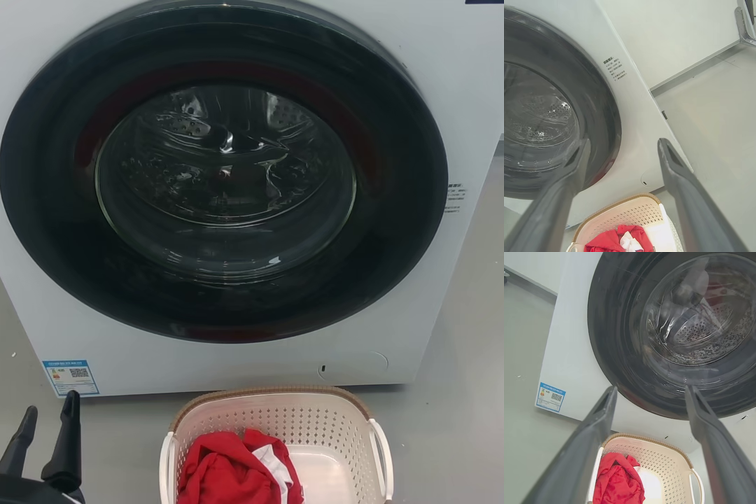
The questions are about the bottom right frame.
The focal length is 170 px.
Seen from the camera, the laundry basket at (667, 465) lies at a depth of 54 cm.
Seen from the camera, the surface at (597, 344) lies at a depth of 37 cm.
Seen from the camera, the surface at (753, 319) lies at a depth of 34 cm.
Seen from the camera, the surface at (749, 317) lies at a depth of 34 cm.
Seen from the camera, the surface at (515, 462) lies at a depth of 45 cm.
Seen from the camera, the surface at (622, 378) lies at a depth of 41 cm.
